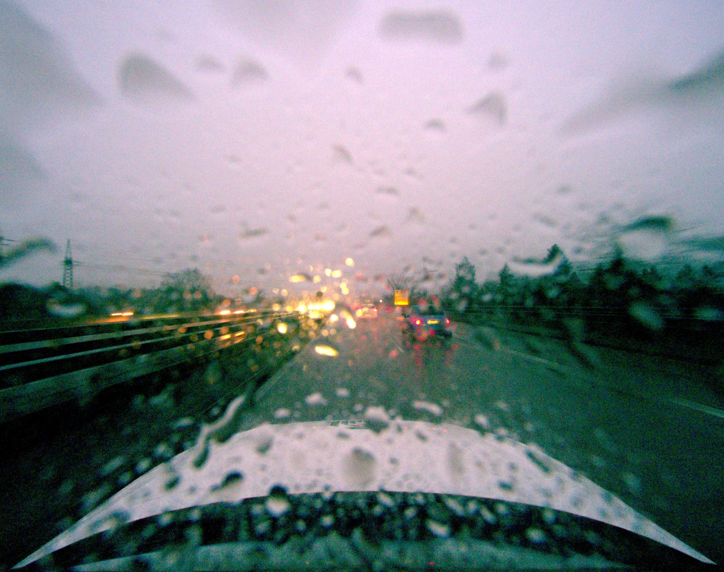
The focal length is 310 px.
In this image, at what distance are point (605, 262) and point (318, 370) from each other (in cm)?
1976

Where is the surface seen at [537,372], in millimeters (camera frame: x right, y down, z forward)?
(3707, 1824, 6689)

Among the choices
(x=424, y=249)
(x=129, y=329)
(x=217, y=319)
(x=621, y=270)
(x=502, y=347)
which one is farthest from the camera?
(x=424, y=249)

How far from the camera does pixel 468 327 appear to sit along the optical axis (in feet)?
38.3

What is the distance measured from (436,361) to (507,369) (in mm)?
4606

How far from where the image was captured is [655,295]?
19.5 meters

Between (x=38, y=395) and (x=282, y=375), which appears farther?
(x=282, y=375)

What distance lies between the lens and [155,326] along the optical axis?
6.34m

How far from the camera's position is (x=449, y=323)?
11.7m

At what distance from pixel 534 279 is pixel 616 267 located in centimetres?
404

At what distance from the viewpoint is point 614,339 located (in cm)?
1085

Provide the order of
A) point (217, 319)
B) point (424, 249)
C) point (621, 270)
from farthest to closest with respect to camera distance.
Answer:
point (424, 249)
point (621, 270)
point (217, 319)

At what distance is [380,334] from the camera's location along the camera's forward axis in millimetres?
70635

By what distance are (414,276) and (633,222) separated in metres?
51.6

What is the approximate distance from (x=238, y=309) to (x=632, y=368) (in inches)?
1172

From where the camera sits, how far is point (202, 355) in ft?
19.4

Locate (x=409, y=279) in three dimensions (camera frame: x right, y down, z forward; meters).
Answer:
(10.55, -1.45, 71.24)

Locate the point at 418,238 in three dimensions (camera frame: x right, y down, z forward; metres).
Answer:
(12.11, -10.30, 70.07)

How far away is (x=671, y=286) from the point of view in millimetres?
21751

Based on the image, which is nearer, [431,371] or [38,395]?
[38,395]

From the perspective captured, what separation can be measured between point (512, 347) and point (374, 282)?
61373 mm

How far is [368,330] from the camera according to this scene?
26.1 m

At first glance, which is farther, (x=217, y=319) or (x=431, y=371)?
(x=431, y=371)
